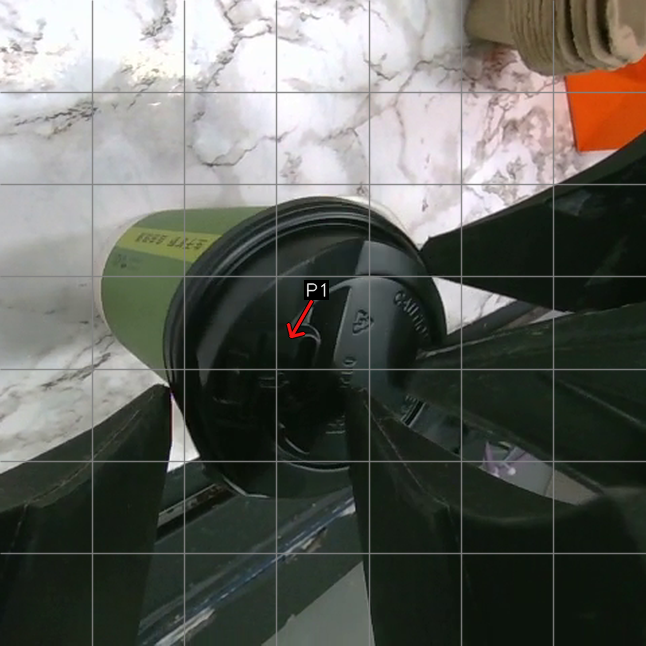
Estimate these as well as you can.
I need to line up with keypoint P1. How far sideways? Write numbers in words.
nine millimetres right
